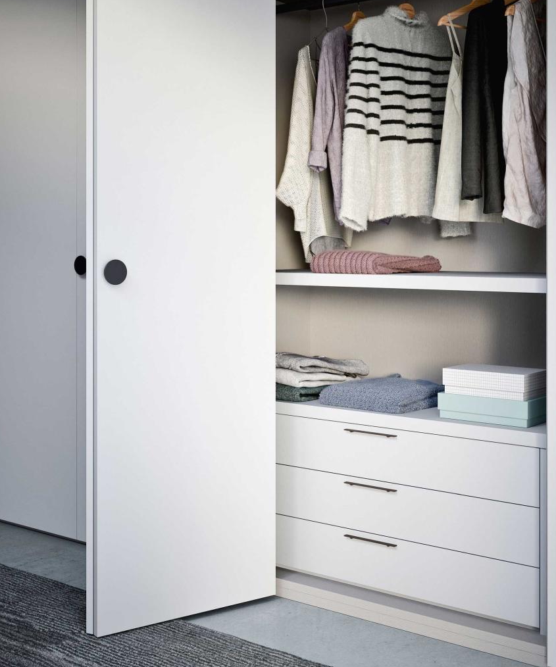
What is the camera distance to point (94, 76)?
2.15 m

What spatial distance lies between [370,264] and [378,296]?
50 cm

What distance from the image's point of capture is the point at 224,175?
2397 mm

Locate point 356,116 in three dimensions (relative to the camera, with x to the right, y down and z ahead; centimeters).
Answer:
(25, -69, 265)

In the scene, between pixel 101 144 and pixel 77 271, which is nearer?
pixel 101 144

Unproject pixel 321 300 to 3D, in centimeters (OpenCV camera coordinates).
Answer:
(16, -13, 317)

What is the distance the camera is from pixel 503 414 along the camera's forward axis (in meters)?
2.26

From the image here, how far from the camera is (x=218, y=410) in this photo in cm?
242

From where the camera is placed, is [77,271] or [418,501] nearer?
[418,501]

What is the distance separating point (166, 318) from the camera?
2.31m

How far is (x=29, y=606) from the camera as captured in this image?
2456 mm

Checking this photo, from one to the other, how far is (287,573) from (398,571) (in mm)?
409

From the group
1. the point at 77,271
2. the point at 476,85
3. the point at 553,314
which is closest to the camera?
the point at 553,314

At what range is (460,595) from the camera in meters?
2.28

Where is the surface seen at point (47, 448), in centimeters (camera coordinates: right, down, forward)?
(-87, 44, 315)

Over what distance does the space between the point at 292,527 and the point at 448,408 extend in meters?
0.64

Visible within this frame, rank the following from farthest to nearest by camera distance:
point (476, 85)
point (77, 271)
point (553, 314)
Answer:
point (77, 271)
point (476, 85)
point (553, 314)

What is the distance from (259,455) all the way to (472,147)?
1094 millimetres

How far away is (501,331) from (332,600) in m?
1.02

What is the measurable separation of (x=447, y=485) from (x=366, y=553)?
34 centimetres

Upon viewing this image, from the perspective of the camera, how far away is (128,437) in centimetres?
224

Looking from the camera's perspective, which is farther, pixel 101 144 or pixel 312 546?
pixel 312 546

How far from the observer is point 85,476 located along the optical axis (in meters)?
3.04
